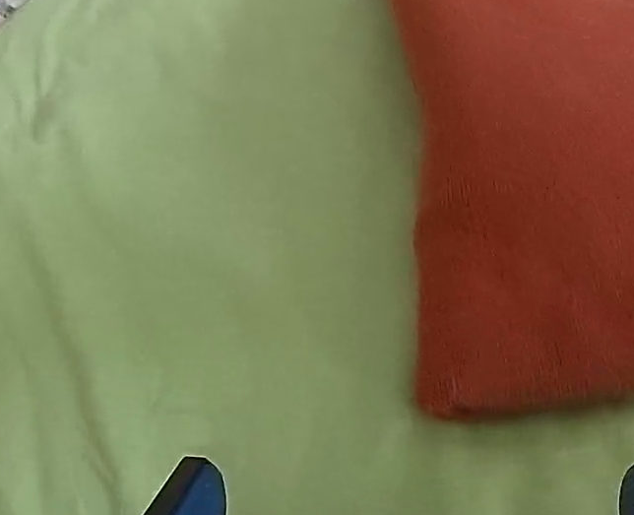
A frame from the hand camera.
As the crow flies, the surface at (x=495, y=382) to the surface at (x=290, y=479) is 7.0 cm.
Along the camera's viewing axis, the surface at (x=290, y=479) is 18.1 cm out.
Of the surface at (x=367, y=20) and the surface at (x=562, y=220), the one farther from the camera is the surface at (x=367, y=20).
